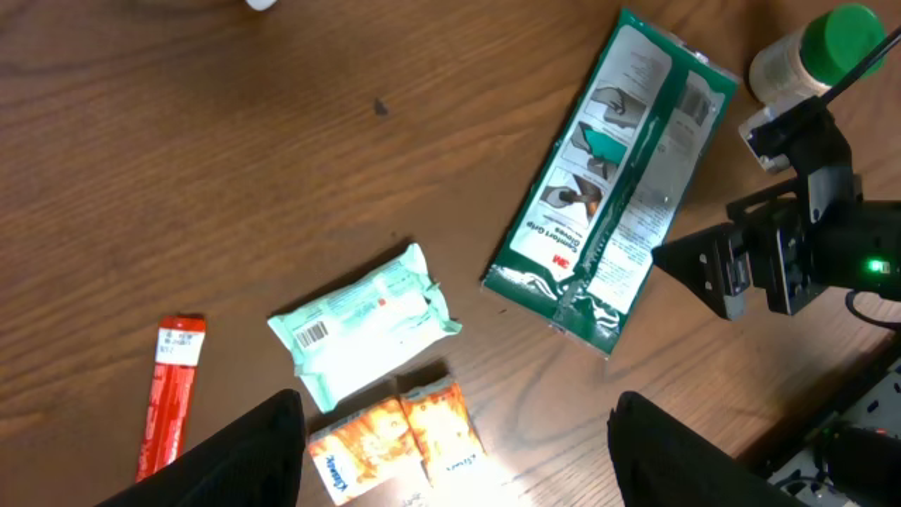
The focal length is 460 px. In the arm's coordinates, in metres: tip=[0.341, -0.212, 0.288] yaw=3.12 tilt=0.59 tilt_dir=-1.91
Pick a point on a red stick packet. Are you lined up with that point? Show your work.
Red stick packet: pixel (183, 330)
Where the gripper would land: (381, 330)
Offset right in the picture ~ -0.149 m
Offset up in the picture ~ -0.001 m
Picture right, in the arm's axes = (cos(yaw), sin(yaw)) = (cos(3.12), sin(3.12)) = (-1.000, 0.022)
Picture up, in the arm's axes = (-sin(yaw), cos(yaw)) = (-0.022, -1.000)
Move = offset right * picture right + offset up * picture up = -0.149 * (-1.000, 0.022) + (-0.001) * (-0.022, -1.000) = (0.149, -0.002) m
Target = tip + move = (0.341, -0.212) + (0.149, -0.002) = (0.490, -0.214) m
Distance to move = sqrt(0.149**2 + (-0.002)**2) = 0.149 m
Lined up (within 0.02 m)? 0.149 >= 0.02, so no
